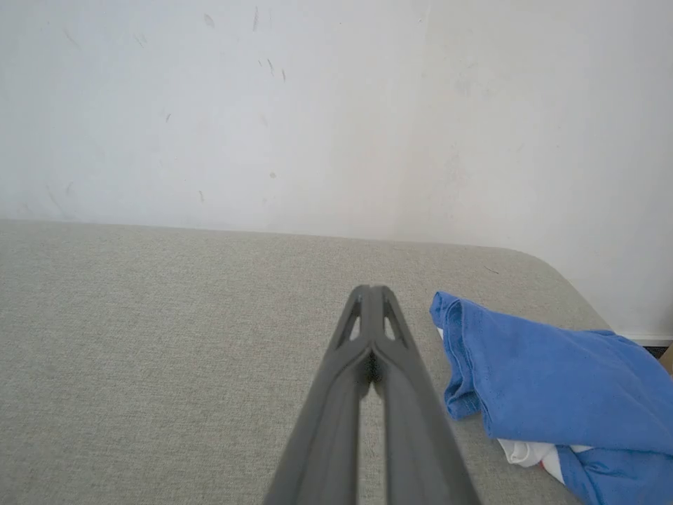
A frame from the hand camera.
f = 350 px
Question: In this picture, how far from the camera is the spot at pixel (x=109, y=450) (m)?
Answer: 0.225 meters.

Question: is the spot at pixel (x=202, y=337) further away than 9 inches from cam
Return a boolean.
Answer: True

